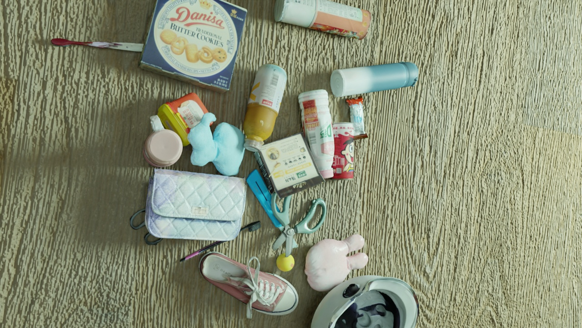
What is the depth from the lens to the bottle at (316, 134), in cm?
94.4
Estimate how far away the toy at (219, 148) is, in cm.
85.4
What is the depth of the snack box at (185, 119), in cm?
84.2
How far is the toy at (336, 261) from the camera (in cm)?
96.6
